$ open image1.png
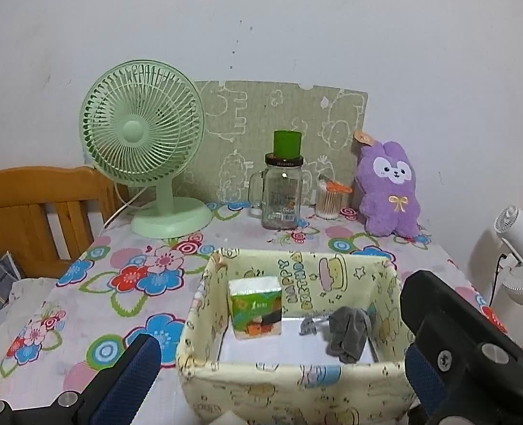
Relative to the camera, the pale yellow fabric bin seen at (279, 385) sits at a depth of 173mm.
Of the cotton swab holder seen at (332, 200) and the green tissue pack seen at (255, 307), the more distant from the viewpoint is the cotton swab holder.
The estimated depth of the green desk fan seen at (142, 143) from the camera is 423mm.
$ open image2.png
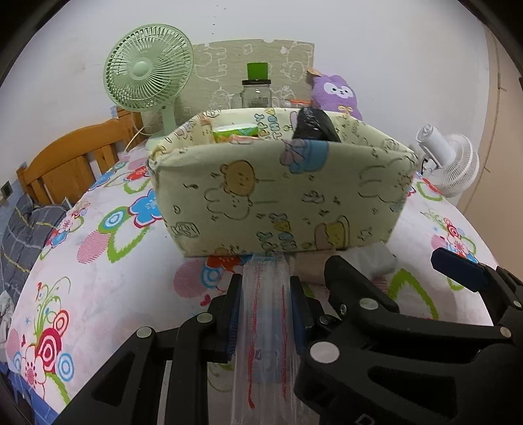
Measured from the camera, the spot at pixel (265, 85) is 394mm away.
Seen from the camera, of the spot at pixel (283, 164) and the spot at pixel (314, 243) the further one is the spot at pixel (314, 243).
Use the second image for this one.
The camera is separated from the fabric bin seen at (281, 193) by 125mm.
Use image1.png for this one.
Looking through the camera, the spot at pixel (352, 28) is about 541mm away.
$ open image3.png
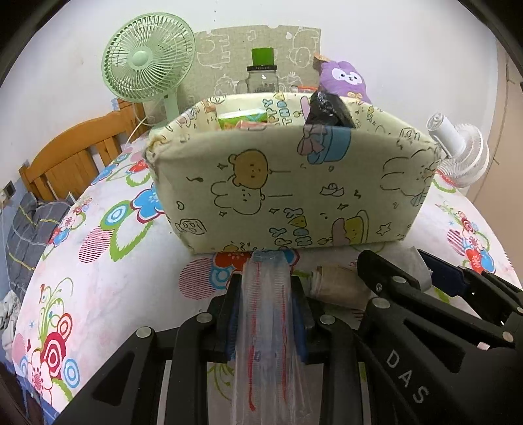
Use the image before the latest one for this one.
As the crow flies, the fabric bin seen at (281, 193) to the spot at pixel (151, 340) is 107mm.
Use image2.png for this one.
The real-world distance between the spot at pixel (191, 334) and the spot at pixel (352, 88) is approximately 739mm.
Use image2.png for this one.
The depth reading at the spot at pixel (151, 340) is 61mm.
